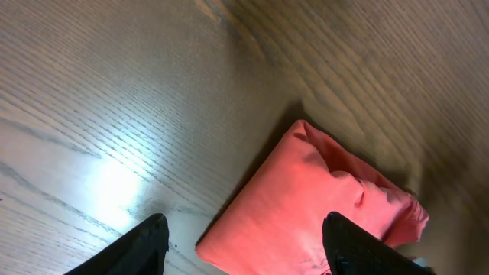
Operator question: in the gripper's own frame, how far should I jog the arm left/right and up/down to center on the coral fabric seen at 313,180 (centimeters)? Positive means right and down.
(+7, +8)

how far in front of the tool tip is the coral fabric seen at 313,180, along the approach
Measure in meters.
0.13

